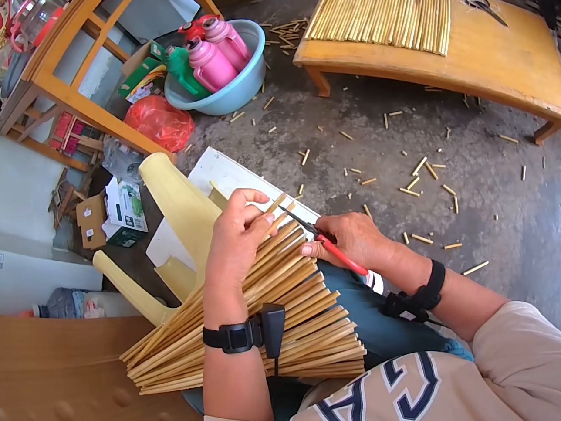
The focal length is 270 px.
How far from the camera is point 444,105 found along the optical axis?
30.68 inches

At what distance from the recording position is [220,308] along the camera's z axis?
0.283m

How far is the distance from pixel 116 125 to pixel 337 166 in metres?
0.802

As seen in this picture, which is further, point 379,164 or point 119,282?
point 379,164

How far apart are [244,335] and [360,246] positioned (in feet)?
0.580

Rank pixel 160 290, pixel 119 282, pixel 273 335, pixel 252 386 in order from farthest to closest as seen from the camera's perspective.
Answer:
pixel 160 290, pixel 119 282, pixel 273 335, pixel 252 386

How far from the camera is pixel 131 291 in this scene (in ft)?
1.450

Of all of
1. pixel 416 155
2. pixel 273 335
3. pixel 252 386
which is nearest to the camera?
pixel 252 386

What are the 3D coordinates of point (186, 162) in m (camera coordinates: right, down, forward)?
(-0.410, -0.204, 1.108)

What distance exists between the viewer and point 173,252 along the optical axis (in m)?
0.751

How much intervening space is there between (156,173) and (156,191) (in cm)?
3.6

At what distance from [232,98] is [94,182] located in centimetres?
109.6

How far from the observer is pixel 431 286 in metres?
0.295

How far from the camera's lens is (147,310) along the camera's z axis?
0.434 metres

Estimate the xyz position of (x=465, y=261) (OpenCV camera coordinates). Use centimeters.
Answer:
(55.7, 16.4, 66.1)

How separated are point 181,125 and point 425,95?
0.982 m

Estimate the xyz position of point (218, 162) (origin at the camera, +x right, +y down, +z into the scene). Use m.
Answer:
(-0.181, -0.138, 0.755)

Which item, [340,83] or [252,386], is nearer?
[252,386]

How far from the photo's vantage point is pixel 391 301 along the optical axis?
13.53 inches

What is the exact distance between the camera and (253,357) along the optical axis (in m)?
0.292

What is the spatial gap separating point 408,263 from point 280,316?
0.175 meters

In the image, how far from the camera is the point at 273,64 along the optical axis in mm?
1063

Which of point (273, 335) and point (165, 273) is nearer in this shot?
point (273, 335)
